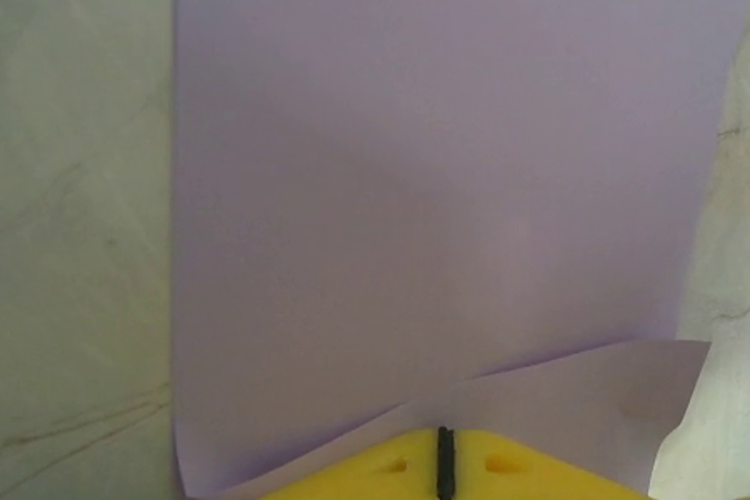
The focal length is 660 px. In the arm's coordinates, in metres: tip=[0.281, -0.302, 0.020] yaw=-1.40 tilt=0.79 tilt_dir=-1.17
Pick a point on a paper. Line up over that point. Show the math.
Paper: at (459, 29)
Going straight down, the gripper lands at: (434, 458)
Error right in the image: about 0.003 m
Error up in the image: about 0.060 m
Image right, in the arm's axes = (cos(yaw), sin(yaw)) = (cos(-1.40), sin(-1.40)) = (0.170, -0.985)
Image up, in the arm's axes = (-sin(yaw), cos(yaw)) = (0.985, 0.170)
Move = error right * image right + error up * image up = 0.003 * (0.170, -0.985) + 0.060 * (0.985, 0.170) = (0.060, 0.007) m
Target = tip + move = (0.281, -0.302) + (0.060, 0.007) = (0.341, -0.295) m
Length of the move = sqrt(0.060^2 + 0.007^2) = 0.060 m
Lined up already (within 0.02 m)? 0.060 >= 0.02, so no
